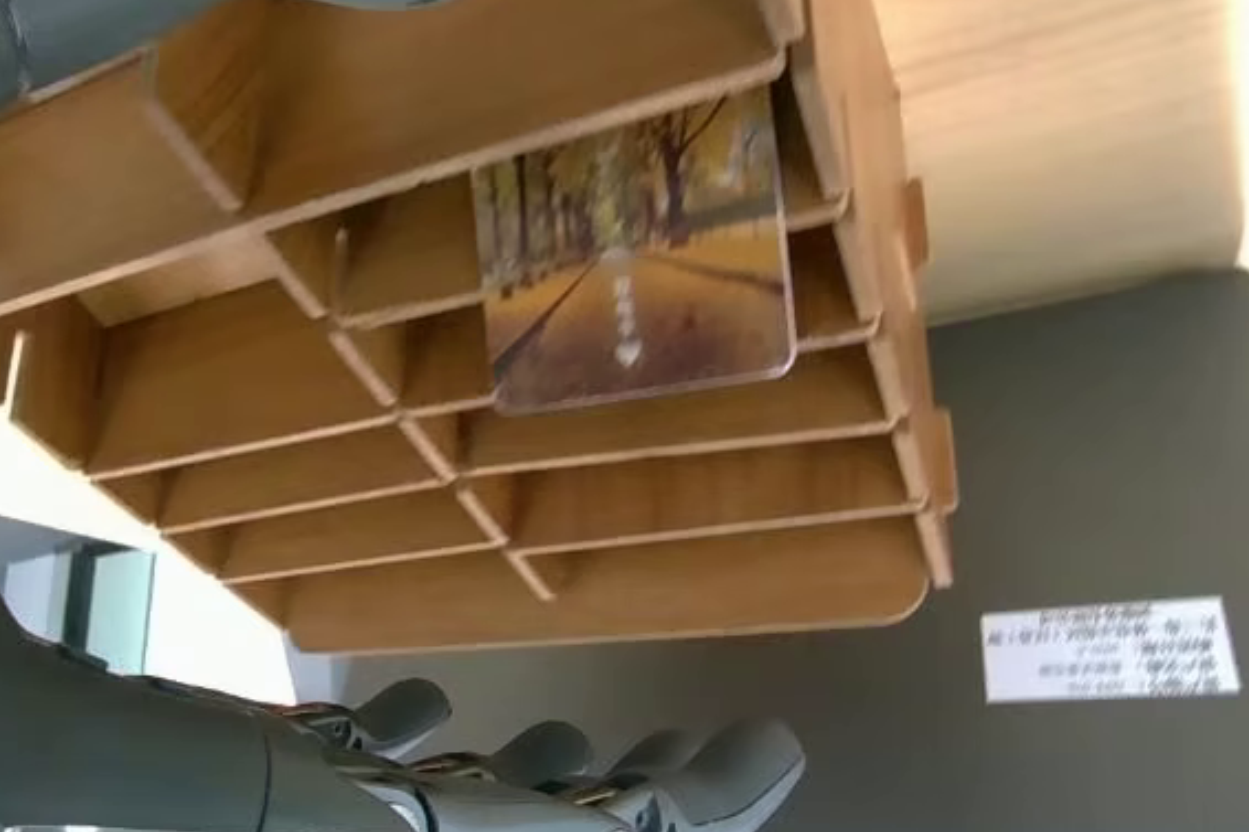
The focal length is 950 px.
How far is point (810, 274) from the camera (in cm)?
18.6
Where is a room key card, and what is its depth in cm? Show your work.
Pixel: (638, 259)
Endpoints: (477, 271), (784, 230)
Size in pixels = √((784 − 477)² + (271 − 230)²) = 310 px
Physical size ≈ 6.1 cm
Distance from the camera = focal length × physical size / size in pixels = 950 × 6.1 / 310 = 18.7 cm
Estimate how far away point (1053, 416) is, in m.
0.338
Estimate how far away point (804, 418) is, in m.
0.204
